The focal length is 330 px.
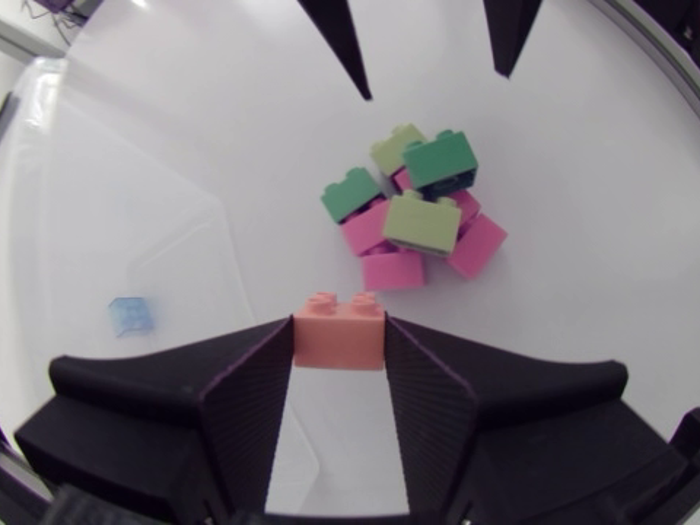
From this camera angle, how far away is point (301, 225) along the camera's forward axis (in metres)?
0.22

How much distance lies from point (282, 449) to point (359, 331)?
167mm

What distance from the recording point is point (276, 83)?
9.53 inches

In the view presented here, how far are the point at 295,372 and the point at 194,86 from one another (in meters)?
0.28

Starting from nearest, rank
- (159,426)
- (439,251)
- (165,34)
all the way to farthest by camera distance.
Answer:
(159,426), (439,251), (165,34)

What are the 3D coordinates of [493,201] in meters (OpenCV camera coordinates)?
(0.090, -0.036, 0.190)

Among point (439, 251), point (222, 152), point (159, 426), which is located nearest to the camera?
point (159, 426)

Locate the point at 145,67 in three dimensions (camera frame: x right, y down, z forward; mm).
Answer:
(-261, -244, 308)

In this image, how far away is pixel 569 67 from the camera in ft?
0.58

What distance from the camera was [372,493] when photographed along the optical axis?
194 mm

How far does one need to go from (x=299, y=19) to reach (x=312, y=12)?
20.7 centimetres

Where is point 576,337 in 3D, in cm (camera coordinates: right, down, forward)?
(14.2, 5.0, 16.8)

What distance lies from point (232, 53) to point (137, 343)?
0.30 m

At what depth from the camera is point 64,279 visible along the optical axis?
0.32 metres

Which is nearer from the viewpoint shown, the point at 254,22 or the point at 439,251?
the point at 439,251

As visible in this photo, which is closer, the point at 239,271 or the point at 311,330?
the point at 311,330

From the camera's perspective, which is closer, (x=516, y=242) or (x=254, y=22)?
(x=516, y=242)

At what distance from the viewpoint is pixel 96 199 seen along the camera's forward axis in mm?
303

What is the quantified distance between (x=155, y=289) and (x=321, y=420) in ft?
0.60

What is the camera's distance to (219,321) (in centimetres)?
23.6

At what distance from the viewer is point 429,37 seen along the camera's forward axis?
209 millimetres

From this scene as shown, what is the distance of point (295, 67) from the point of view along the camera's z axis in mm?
239

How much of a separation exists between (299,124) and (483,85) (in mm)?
140
